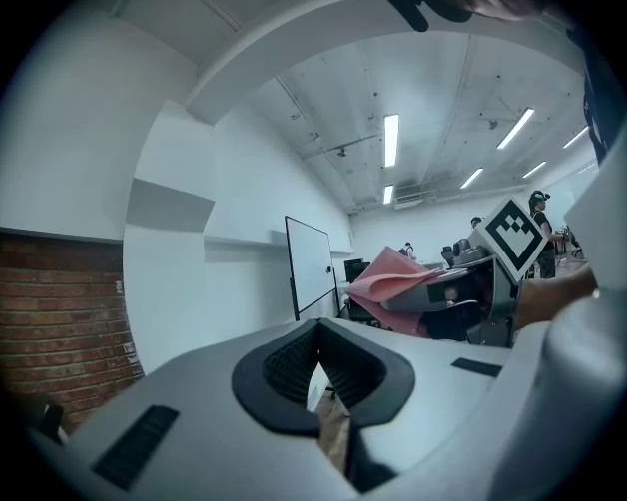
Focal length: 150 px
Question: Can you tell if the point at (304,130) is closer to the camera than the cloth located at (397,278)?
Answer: no

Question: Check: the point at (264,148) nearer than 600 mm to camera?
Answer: no

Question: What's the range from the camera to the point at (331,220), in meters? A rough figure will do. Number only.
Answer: 3.36

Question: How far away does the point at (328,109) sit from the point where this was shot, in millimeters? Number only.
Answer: 1535

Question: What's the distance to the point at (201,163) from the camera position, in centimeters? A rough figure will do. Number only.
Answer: 58

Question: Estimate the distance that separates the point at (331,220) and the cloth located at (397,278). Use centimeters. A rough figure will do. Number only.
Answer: 331

